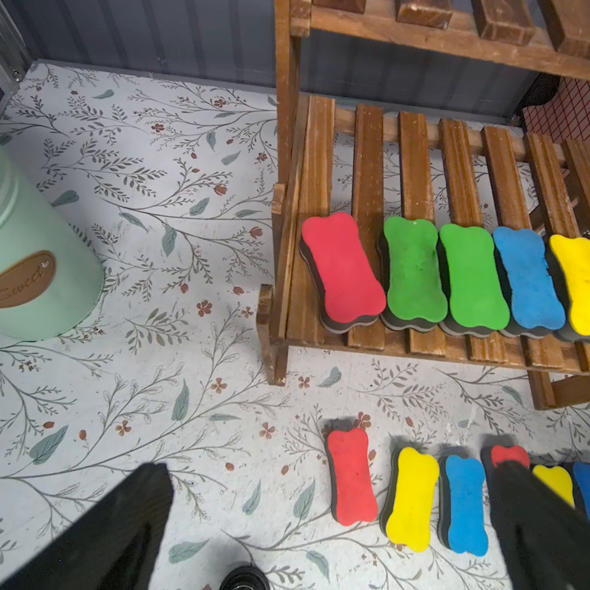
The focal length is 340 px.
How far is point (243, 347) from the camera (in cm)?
35.1
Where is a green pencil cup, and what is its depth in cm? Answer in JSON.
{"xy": [6, 264], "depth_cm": 24.5}
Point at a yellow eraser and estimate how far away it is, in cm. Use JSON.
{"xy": [418, 470], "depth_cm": 30.7}
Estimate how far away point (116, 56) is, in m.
0.512
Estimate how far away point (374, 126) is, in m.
0.290
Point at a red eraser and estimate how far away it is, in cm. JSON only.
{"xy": [354, 500], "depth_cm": 29.0}
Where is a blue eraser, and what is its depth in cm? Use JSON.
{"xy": [465, 470], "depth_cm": 31.2}
